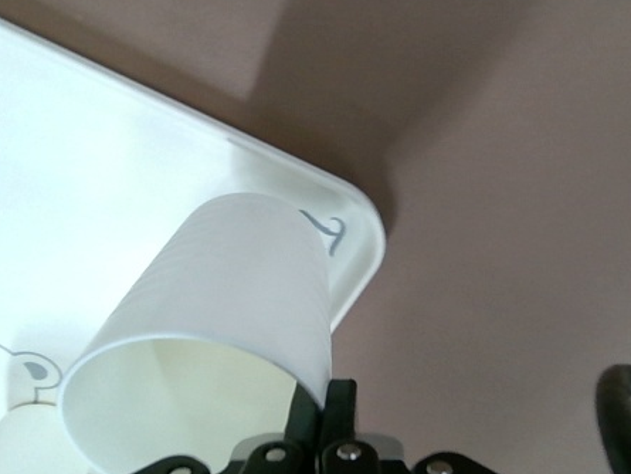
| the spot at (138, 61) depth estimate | 22.1 cm. |
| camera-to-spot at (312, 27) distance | 20.5 cm. |
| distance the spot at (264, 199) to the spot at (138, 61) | 7.7 cm. |
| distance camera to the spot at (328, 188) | 23.7 cm. |
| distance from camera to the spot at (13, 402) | 35.4 cm. |
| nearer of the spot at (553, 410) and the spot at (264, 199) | The spot at (264, 199). |
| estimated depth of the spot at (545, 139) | 21.9 cm. |
